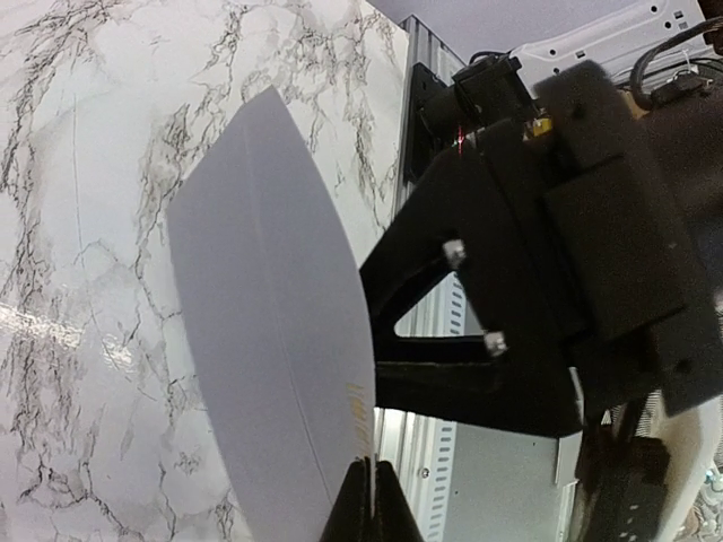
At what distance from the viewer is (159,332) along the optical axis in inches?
8.35

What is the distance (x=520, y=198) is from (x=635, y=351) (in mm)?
41

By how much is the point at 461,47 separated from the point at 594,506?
65.7 cm

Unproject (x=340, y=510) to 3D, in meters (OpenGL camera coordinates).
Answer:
(-0.006, -0.047, -0.068)

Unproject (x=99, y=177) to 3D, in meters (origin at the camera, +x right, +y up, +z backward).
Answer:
(-0.172, 0.065, -0.197)

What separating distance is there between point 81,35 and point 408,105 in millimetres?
350

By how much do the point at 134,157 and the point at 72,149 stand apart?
0.147ft

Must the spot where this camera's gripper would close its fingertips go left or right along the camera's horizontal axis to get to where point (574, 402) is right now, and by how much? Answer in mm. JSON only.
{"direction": "right", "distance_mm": 44}

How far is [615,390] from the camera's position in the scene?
68mm

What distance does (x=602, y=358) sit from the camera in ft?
0.227

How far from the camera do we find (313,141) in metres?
0.320

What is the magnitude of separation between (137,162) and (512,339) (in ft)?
0.816

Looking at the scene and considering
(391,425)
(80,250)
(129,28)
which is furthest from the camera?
(391,425)

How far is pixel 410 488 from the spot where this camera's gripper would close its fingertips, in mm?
278

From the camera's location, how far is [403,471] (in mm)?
325

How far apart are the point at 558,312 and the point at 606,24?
1.116ft

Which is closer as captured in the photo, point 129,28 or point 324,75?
point 129,28

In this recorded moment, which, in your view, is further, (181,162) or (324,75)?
(324,75)

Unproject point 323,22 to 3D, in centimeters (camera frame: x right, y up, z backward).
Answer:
(-5.0, 28.5, -35.7)

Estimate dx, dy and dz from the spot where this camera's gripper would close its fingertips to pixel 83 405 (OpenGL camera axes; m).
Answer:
(-0.167, -0.021, -0.078)

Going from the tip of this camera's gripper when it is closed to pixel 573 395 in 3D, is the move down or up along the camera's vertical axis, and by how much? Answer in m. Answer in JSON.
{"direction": "up", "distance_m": 0.028}

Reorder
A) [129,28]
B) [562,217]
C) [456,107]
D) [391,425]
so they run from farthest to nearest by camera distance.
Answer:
1. [456,107]
2. [391,425]
3. [129,28]
4. [562,217]

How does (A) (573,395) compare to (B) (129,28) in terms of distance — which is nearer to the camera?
(A) (573,395)

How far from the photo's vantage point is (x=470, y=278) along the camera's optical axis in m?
0.081

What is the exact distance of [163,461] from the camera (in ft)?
0.640

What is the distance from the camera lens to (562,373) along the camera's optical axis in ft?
0.240

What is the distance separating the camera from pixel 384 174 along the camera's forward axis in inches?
14.71
